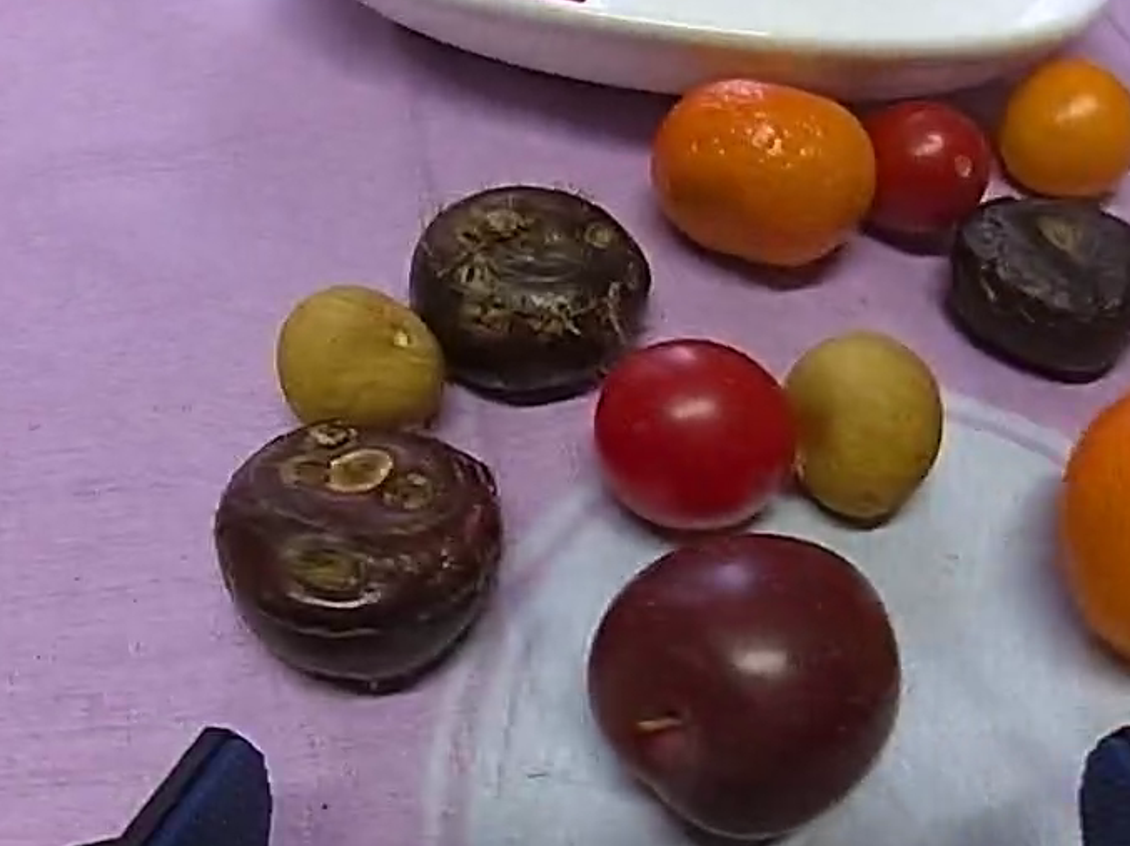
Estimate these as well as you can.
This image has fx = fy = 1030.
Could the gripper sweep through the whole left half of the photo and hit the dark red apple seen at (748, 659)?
no
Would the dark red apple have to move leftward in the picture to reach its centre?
yes
